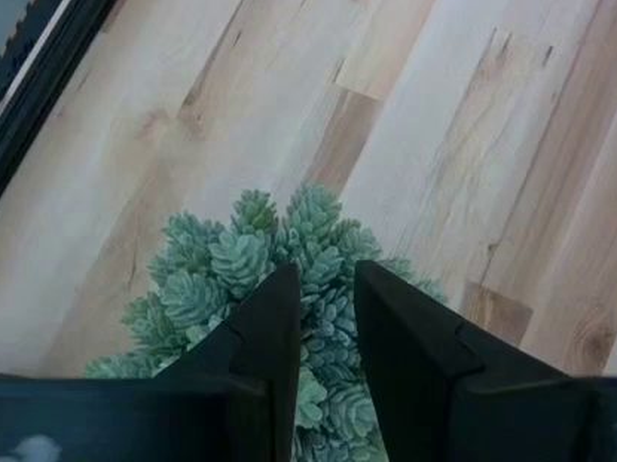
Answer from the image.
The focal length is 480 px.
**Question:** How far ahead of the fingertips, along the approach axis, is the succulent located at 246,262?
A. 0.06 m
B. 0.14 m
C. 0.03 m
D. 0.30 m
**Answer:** A

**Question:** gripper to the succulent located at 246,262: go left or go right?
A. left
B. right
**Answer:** A

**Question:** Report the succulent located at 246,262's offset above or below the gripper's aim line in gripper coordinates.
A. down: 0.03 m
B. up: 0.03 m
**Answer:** A

